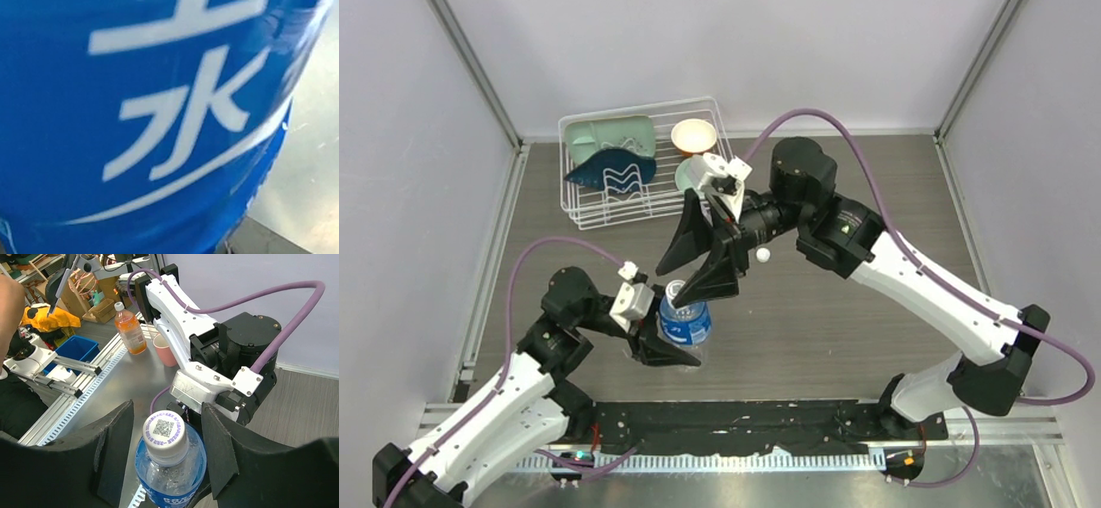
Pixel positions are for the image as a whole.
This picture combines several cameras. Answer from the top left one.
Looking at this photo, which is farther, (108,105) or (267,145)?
(267,145)

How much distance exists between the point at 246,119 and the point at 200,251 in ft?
0.103

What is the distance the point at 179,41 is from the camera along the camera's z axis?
5.1cm

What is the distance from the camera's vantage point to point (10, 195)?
0.066 meters

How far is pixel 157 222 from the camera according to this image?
75mm

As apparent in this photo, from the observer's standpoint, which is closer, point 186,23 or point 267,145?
point 186,23

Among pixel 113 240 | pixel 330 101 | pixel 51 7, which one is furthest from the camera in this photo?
pixel 330 101

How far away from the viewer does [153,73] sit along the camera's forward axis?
5.3 centimetres

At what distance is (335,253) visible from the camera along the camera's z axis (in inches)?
17.26

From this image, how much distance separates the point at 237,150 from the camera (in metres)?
0.071

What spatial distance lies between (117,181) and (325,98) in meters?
0.526

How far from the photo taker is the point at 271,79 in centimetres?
6.4

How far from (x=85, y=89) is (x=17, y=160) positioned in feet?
0.047

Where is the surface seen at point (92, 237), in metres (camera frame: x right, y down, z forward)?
(-0.012, 0.016, 0.074)

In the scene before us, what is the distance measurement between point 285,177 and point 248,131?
16.79 inches

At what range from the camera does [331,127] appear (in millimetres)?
532

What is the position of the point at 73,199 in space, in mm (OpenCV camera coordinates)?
(-13, 10, 66)
